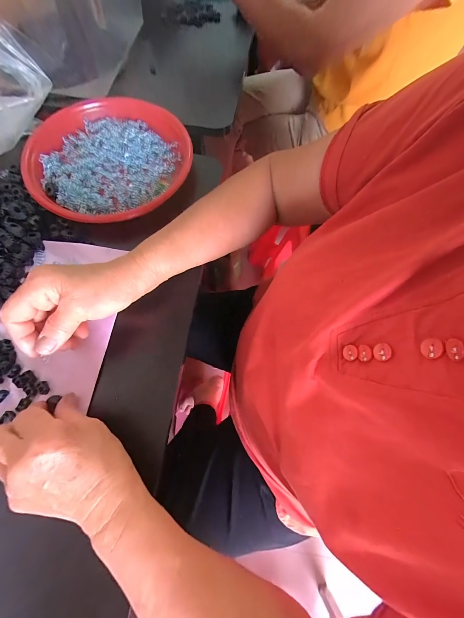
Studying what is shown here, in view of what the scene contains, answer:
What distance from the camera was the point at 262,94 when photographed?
630 mm

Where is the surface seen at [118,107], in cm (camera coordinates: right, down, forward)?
(-18.6, -33.0, 39.4)

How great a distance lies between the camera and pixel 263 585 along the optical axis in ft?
0.705

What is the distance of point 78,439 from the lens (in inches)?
8.03

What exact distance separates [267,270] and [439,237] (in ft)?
3.061

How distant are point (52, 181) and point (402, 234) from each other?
445mm

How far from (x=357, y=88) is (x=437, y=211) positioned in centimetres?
56.6

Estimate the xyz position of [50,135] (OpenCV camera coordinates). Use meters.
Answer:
(-0.280, -0.268, 0.371)

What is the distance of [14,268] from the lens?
30.7 centimetres

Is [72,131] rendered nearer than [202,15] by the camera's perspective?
Yes

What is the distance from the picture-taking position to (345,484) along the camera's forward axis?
0.171m

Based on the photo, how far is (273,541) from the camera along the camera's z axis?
1.274ft

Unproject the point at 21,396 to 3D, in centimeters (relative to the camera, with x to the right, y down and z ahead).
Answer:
(-23.3, 9.7, 26.6)

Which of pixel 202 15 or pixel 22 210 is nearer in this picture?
pixel 22 210

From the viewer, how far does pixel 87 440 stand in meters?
0.210

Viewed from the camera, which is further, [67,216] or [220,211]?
[67,216]

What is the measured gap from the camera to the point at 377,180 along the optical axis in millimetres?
198

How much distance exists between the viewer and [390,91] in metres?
0.522

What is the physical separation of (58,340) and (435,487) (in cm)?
30.2

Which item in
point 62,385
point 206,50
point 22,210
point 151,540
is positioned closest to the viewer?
point 151,540

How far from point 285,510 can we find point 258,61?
0.986m

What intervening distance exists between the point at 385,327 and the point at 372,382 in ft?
0.131

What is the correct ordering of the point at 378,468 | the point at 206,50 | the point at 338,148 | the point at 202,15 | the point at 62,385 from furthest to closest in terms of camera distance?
the point at 206,50, the point at 202,15, the point at 62,385, the point at 338,148, the point at 378,468
